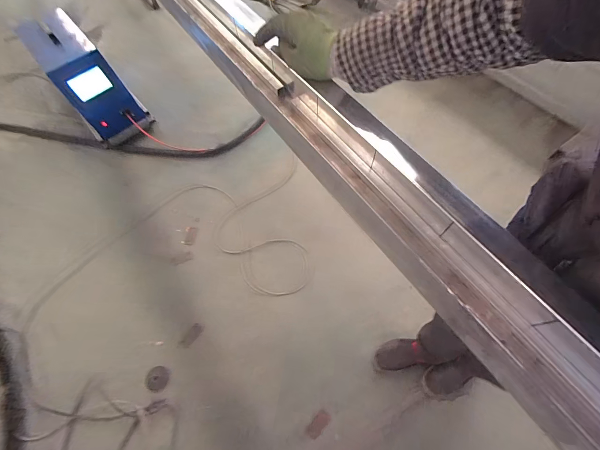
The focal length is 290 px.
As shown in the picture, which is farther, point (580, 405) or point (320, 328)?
point (320, 328)

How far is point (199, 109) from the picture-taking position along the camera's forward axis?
1.600 meters

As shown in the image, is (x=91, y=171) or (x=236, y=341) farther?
(x=91, y=171)

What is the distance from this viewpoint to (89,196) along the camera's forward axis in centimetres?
141.7

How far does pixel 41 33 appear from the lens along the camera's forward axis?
1.283m

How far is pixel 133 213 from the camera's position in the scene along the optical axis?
138.3 centimetres

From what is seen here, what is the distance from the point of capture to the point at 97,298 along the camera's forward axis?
47.78 inches

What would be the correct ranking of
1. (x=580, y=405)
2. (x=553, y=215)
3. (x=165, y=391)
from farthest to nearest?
(x=165, y=391), (x=553, y=215), (x=580, y=405)

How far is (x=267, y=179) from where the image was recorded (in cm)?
143.4

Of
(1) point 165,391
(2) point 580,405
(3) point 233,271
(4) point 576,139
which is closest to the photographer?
(2) point 580,405

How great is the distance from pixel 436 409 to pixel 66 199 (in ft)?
6.023

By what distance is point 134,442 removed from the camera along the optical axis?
0.981 metres

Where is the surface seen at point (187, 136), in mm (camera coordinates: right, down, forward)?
(-606, -477, 1574)

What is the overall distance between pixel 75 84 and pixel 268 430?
1629 millimetres

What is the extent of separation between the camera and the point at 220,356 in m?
1.125

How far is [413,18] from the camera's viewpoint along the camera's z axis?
0.348 meters

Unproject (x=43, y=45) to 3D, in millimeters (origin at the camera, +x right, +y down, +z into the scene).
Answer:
(-1130, -790, 1285)

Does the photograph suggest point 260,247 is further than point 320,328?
Yes

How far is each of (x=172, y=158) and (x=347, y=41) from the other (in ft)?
4.406

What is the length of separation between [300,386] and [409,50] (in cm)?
109.3

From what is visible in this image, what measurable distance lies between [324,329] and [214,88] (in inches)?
53.93

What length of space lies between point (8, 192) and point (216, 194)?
1041mm

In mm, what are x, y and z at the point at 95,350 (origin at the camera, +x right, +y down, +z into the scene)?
(-772, 477, 1104)
